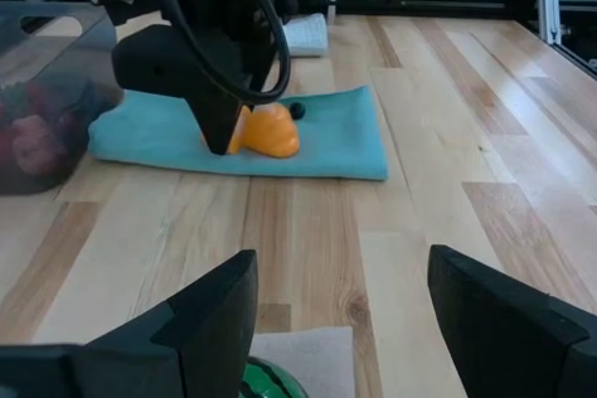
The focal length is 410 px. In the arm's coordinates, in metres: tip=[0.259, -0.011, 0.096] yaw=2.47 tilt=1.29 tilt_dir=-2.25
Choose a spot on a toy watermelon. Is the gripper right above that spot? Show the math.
Toy watermelon: pixel (272, 397)
Where the gripper would land: below the picture
Gap right in the picture: about -0.017 m
Gap up in the picture: about -0.014 m (measured parallel to the ground, though from here the point appears above the landing spot)
Picture right, in the arm's axes = (cos(yaw), sin(yaw)) = (cos(2.47), sin(2.47)) = (-0.783, 0.622)
Picture up, in the arm's axes = (-sin(yaw), cos(yaw)) = (-0.622, -0.783)
Move = gap right * picture right + gap up * picture up = -0.017 * (-0.783, 0.622) + (-0.014) * (-0.622, -0.783) = (0.022, 0.000) m
Goal = tip + move = (0.259, -0.011) + (0.022, 0.000) = (0.281, -0.011) m
Length of the move = sqrt(0.022^2 + 0.000^2) = 0.022 m
Lined up (within 0.02 m)? 0.022 >= 0.02, so no
